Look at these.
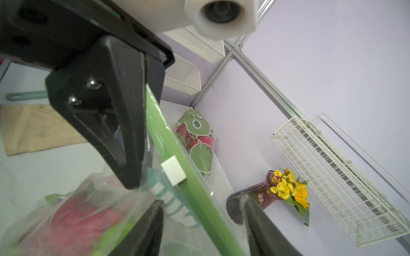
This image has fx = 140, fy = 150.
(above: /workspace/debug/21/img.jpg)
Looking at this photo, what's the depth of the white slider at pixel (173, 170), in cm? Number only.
7.8
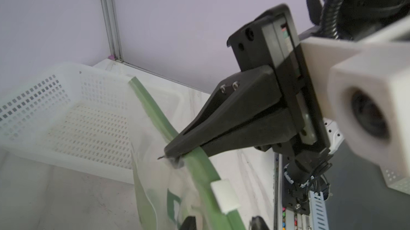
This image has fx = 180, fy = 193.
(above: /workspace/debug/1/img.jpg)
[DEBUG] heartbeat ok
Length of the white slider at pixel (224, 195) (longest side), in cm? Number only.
1.5
